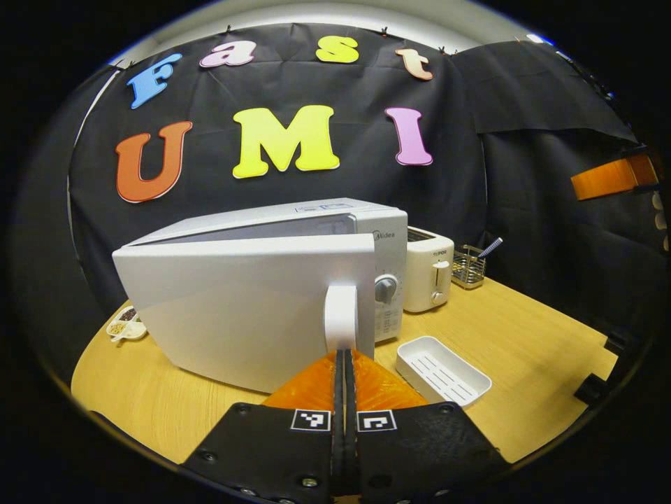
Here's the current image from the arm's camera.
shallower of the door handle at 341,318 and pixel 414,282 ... the door handle at 341,318
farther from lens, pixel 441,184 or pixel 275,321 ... pixel 441,184
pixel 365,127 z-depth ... 68 centimetres
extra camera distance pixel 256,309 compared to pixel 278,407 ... 10 centimetres
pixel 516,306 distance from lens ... 38 centimetres
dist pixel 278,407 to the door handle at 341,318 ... 7 centimetres
